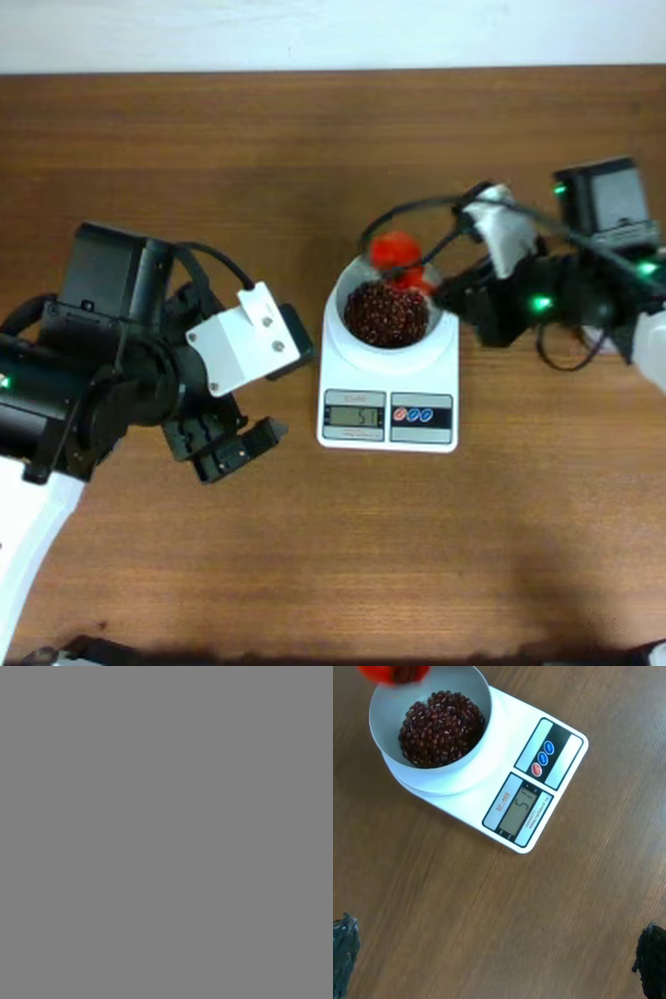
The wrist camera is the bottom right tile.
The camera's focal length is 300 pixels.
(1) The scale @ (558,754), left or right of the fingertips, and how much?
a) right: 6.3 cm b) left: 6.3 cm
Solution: a)
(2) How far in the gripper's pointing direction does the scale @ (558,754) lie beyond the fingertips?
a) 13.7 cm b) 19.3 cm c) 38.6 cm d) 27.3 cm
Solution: d)
